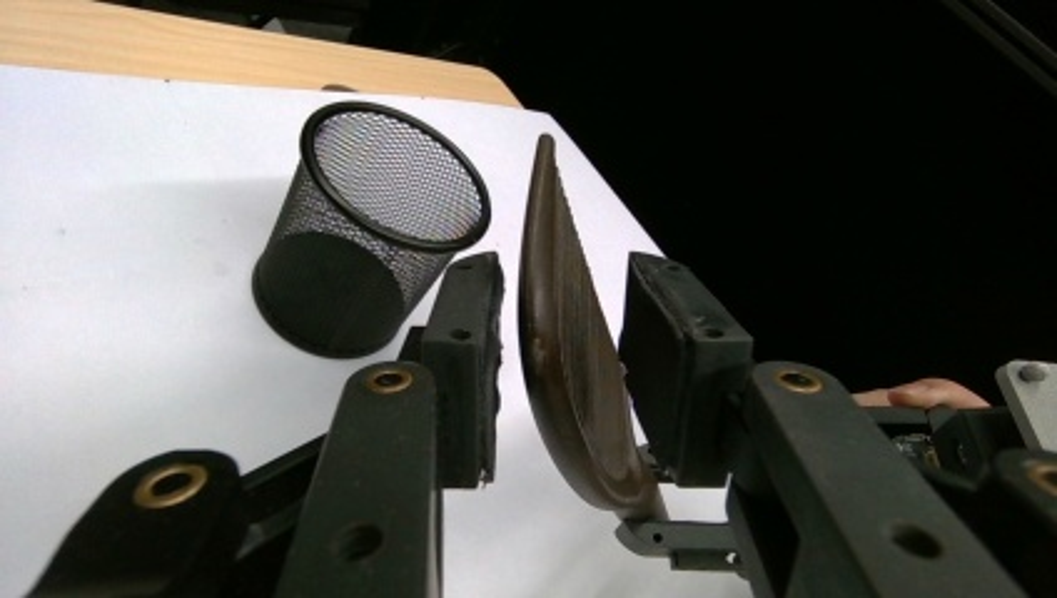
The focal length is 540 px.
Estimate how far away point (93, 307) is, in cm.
23.0
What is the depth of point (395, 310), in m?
0.266
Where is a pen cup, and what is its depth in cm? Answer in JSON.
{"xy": [387, 208], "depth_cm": 30.2}
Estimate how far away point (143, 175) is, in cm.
28.2
